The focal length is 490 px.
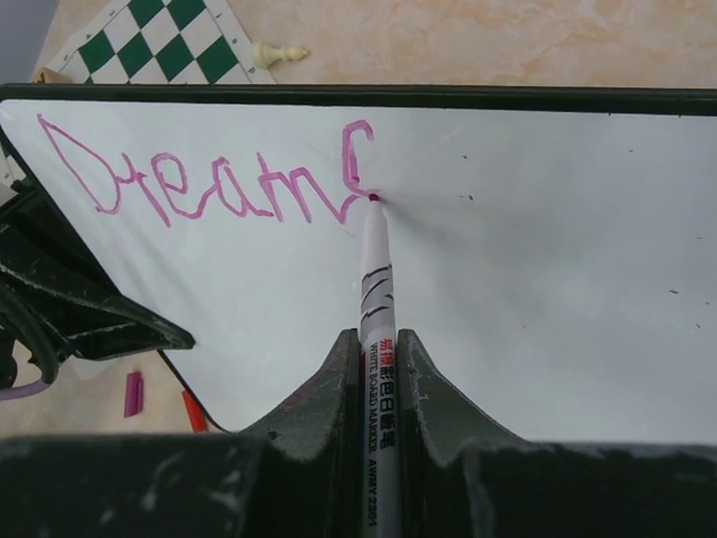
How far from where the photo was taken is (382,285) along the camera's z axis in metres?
0.141

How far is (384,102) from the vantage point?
0.146 metres

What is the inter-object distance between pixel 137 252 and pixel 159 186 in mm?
62

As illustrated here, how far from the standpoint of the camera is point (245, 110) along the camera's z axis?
6.66 inches

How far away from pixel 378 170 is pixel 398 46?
0.285 meters

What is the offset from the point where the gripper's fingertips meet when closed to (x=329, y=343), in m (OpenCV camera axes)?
(-0.023, 0.017, 0.107)

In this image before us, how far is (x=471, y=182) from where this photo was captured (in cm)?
15.3

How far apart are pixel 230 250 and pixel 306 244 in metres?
0.045

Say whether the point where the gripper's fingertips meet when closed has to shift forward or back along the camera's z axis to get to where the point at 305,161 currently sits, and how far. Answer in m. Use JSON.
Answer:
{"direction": "forward", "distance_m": 0.026}

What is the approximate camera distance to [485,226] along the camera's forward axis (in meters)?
0.164

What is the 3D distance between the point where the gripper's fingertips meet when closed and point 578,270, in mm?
72

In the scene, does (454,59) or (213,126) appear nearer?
(213,126)

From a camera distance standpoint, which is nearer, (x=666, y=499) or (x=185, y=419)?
(x=666, y=499)

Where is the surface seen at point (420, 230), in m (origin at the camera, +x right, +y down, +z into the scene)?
(0.023, -0.014, 0.176)

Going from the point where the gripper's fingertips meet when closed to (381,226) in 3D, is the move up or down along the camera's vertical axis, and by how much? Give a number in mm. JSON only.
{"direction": "up", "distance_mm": 36}

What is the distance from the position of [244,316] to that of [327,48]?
0.903 feet

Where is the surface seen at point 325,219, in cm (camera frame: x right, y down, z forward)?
(-1.2, -2.0, 19.2)

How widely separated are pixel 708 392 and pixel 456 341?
0.101 m

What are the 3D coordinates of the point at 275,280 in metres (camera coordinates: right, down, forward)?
(-0.039, 0.006, 0.234)

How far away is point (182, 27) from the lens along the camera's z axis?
0.494 meters

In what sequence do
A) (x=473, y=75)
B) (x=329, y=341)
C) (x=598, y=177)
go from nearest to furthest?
(x=598, y=177) < (x=329, y=341) < (x=473, y=75)

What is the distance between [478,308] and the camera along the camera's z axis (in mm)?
194

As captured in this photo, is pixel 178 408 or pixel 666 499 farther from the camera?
pixel 178 408

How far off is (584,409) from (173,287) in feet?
0.725

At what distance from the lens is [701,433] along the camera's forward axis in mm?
194

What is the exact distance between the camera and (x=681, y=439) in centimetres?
20.2

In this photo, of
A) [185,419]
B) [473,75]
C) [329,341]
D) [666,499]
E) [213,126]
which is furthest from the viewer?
[185,419]
